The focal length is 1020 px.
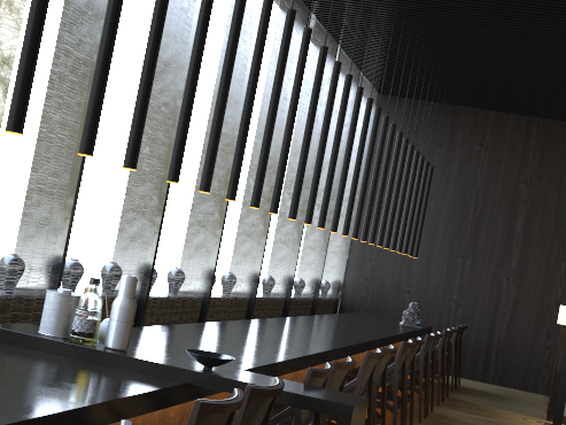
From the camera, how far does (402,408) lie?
27.2ft

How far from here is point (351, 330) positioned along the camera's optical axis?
32.9 feet

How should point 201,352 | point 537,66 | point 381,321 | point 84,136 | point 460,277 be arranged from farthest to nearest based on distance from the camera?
point 460,277
point 381,321
point 537,66
point 201,352
point 84,136

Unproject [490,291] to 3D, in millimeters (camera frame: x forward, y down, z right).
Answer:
(14649, 1142, 3019)

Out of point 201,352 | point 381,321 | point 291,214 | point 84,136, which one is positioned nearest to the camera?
point 84,136

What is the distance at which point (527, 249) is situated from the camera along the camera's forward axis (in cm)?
1457

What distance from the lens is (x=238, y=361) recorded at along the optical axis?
5680 millimetres

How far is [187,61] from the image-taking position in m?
8.03

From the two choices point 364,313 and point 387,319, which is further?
point 364,313

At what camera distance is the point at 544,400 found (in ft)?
44.9

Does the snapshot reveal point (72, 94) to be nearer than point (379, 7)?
Yes

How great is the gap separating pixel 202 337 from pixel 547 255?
8.95m

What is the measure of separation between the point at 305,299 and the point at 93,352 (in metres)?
8.81

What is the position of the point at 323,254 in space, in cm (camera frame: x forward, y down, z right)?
(1375, 57, 55)

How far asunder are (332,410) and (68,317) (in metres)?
1.36

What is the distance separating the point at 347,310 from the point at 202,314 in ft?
19.8

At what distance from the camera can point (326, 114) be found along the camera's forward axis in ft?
25.3

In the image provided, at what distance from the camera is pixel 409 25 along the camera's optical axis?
1075 cm

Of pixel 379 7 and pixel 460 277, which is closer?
pixel 379 7

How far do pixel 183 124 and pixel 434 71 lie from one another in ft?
27.7

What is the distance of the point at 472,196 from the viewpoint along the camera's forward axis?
14.8 meters

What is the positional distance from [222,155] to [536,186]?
22.4 feet

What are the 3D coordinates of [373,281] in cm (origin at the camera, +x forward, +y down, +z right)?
(1510, 104, 135)
